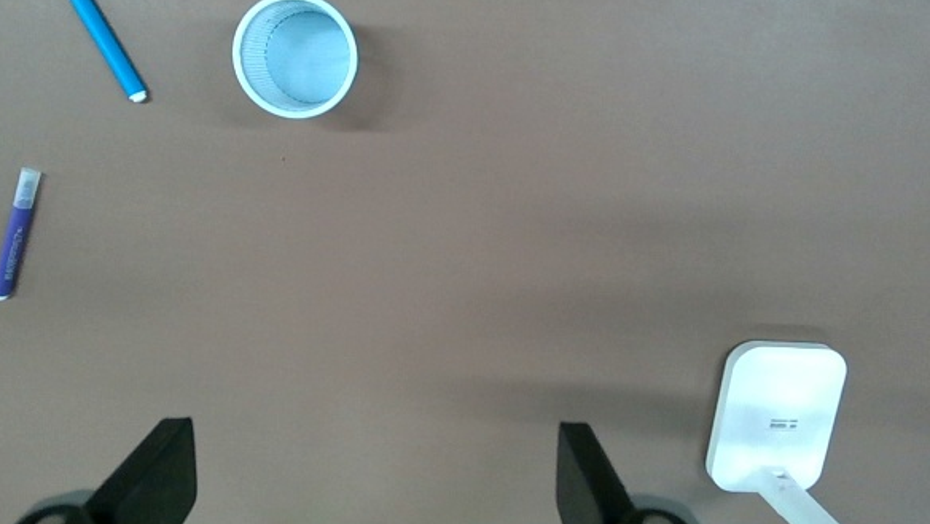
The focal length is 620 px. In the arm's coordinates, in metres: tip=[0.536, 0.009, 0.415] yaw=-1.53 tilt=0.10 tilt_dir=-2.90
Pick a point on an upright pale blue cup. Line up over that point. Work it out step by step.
Upright pale blue cup: at (295, 53)
Where the gripper would land: (398, 182)
Error right in the image ≈ -0.087 m
Error up in the image ≈ 0.118 m
Image right, in the arm's axes = (cos(yaw), sin(yaw)) = (cos(-1.53), sin(-1.53)) = (0.041, -0.999)
Image up, in the arm's axes = (-sin(yaw), cos(yaw)) = (0.999, 0.041)
Move = error right · image right + error up · image up = -0.087 · (0.041, -0.999) + 0.118 · (0.999, 0.041) = (0.114, 0.092) m
Target = tip + move = (0.536, 0.009) + (0.114, 0.092) = (0.650, 0.101) m
Distance to move = √(0.114² + 0.092²) = 0.146 m
Already lined up (within 0.02 m)? 0.146 ≥ 0.02, so no
